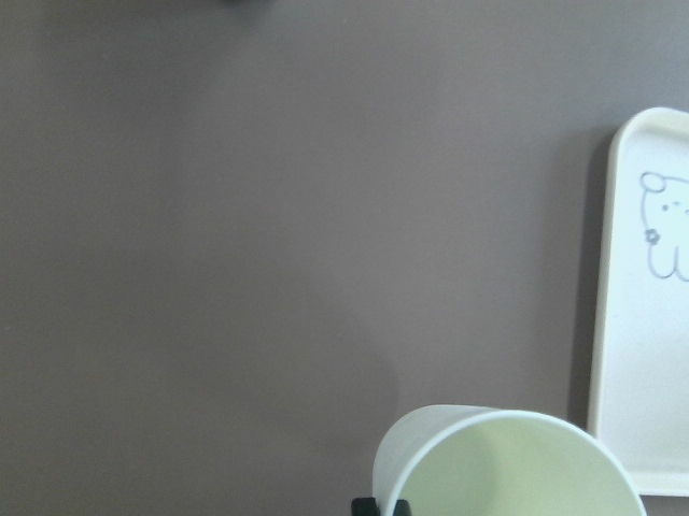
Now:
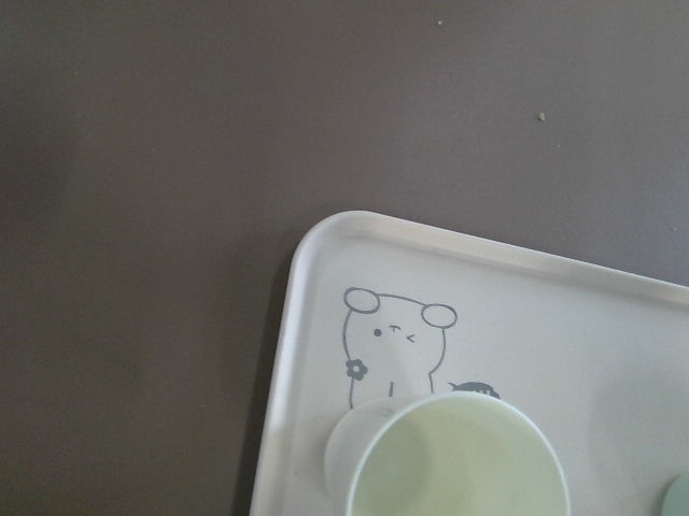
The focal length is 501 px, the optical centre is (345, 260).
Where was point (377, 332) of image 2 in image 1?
[665, 207]
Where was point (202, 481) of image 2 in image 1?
[554, 319]
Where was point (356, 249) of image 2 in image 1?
[646, 140]
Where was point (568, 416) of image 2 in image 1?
out of view
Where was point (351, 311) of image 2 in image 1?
[646, 191]
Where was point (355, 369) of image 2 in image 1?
[652, 236]
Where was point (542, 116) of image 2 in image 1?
out of view
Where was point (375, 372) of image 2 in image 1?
[665, 238]
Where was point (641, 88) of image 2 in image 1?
out of view
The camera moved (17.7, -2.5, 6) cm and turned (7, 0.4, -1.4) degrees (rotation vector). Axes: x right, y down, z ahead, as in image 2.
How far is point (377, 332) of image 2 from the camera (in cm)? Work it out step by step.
In image 1: (665, 207)
Lens distortion: small
Without the rotation = (665, 207) rotated by (-7, -0.4, 1.4) degrees = (659, 276)
Disparity in x = 659 − 377 = 282 px
Pixels from centre = 659 − 345 = 314 px
Depth = (focal length × move right − pixels from centre × move ahead) ÷ disparity = (501 × 17.7 − 314 × 6) ÷ 282 = (8867.7 − 1884) ÷ 282 = 6983.7 ÷ 282 = 24.8 cm
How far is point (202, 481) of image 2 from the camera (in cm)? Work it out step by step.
In image 1: (554, 319)
Lens distortion: small
Without the rotation = (554, 319) rotated by (-7, -0.4, 1.4) degrees = (552, 387)
Disparity in x = 552 − 202 = 350 px
Pixels from centre = 552 − 345 = 207 px
Depth = (focal length × move right − pixels from centre × move ahead) ÷ disparity = (501 × 17.7 − 207 × 6) ÷ 350 = (8867.7 − 1242) ÷ 350 = 7625.7 ÷ 350 = 21.8 cm
